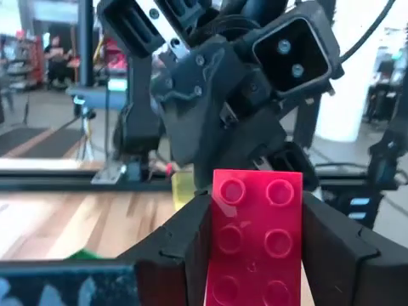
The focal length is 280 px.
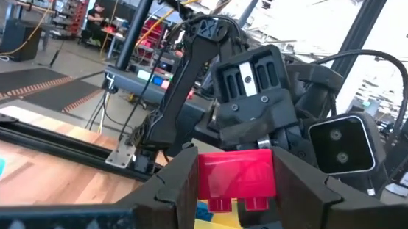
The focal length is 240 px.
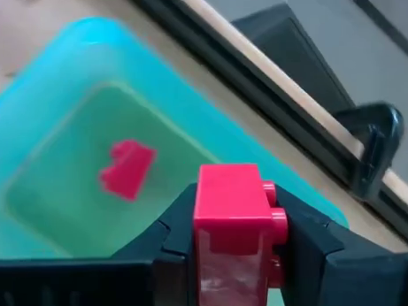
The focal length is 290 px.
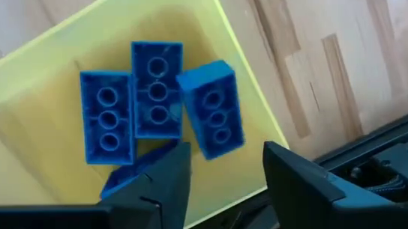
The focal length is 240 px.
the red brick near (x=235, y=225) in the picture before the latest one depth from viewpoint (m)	0.071
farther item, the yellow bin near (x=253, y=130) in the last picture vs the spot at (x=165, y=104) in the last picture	yellow bin near (x=253, y=130) in the last picture
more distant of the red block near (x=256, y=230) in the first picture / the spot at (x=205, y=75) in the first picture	spot at (x=205, y=75) in the first picture
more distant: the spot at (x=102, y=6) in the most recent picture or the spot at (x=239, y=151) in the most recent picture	spot at (x=239, y=151) in the most recent picture
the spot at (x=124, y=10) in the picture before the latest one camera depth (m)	0.206
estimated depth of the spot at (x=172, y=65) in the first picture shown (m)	0.167
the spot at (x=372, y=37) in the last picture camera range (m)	0.184
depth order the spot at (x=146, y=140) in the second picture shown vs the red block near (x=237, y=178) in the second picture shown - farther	spot at (x=146, y=140) in the second picture shown
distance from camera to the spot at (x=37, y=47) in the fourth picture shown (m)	0.173
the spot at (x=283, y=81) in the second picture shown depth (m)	0.189
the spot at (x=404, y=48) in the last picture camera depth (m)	0.188
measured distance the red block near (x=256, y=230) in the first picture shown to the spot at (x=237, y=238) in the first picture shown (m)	0.008
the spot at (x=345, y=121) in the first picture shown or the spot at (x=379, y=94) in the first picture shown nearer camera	spot at (x=345, y=121) in the first picture shown
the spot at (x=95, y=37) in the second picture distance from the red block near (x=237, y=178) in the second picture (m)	5.481
